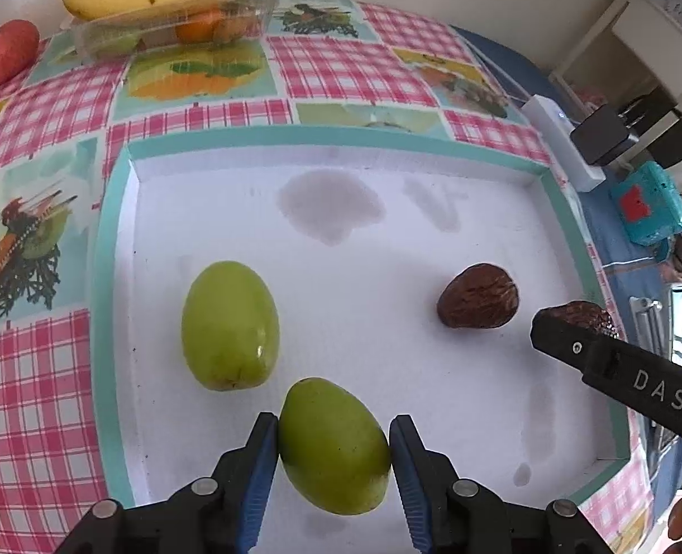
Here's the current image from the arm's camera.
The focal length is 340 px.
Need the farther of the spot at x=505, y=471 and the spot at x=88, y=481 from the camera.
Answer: the spot at x=505, y=471
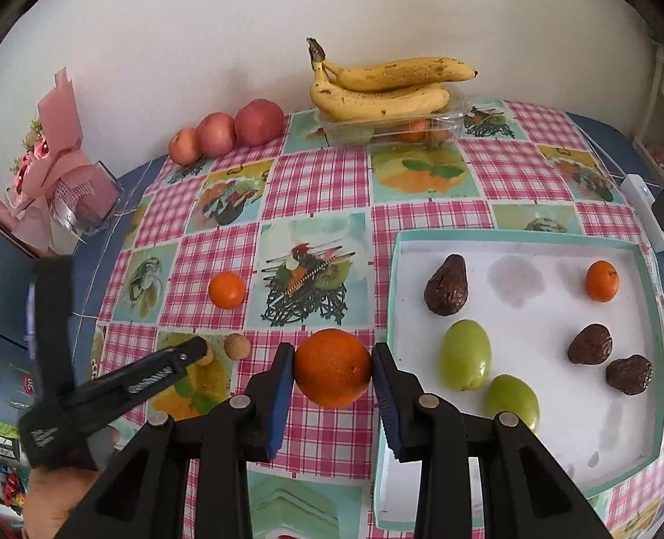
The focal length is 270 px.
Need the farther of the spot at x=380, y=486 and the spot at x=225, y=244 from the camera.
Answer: the spot at x=225, y=244
